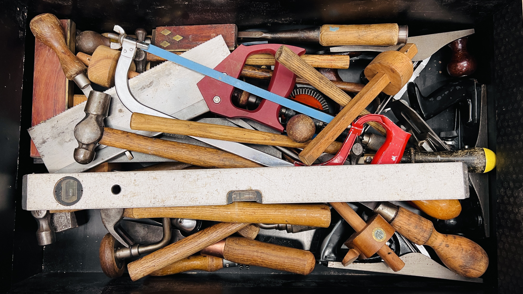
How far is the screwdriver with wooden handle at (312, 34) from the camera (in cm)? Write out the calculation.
Edges: (237, 34), (407, 34)
Real span ~ 24.6 cm
Span in pixels = 407 - 237 = 170 px
Focal length ~ 370 px
Distance = focal length * real span / span in pixels = 370 * 24.6 / 170 = 53.5 cm
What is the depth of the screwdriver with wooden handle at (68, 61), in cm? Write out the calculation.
Edges: (35, 16), (93, 90)
Real span ~ 13.6 cm
Span in pixels = sqrt((93 - 35)**2 + (90 - 16)**2) = 94 px
Distance = focal length * real span / span in pixels = 370 * 13.6 / 94 = 53.5 cm
